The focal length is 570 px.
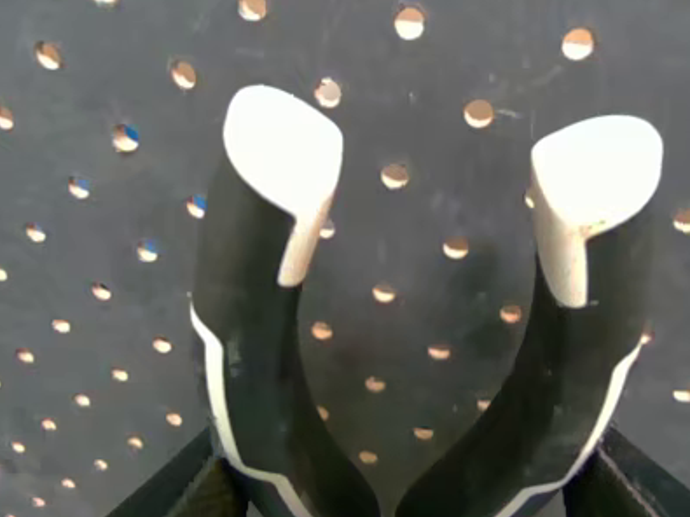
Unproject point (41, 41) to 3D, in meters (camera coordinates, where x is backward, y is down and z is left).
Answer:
(-0.104, -0.039, 0.054)

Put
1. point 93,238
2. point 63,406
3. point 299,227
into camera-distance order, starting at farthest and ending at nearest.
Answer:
point 63,406 → point 93,238 → point 299,227

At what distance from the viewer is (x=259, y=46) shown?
3.66 inches

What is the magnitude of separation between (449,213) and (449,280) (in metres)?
0.015

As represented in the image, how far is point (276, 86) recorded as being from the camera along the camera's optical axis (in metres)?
0.096

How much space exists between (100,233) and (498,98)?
3.43 inches

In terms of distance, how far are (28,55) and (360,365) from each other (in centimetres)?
8.8

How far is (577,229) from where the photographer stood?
0.195 ft

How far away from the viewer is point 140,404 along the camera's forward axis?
0.153 meters

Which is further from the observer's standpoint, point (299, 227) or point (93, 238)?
point (93, 238)

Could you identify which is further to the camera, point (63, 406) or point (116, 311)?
point (63, 406)

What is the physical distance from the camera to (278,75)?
0.311 feet

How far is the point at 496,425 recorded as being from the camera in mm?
85

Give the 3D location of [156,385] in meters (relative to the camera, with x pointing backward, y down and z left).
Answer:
(-0.147, 0.032, 0.047)

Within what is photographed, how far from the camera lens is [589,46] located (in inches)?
3.12

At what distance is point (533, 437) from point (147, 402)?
0.358 feet

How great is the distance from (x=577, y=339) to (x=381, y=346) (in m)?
0.059

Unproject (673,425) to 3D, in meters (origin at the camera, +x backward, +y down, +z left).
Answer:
(-0.113, 0.035, -0.068)

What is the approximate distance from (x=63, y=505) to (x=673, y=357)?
0.612ft

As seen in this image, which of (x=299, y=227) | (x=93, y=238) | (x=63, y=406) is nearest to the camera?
(x=299, y=227)

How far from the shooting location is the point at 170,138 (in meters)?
0.107

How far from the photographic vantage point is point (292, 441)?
8.1 centimetres

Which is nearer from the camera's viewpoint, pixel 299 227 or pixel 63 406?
pixel 299 227
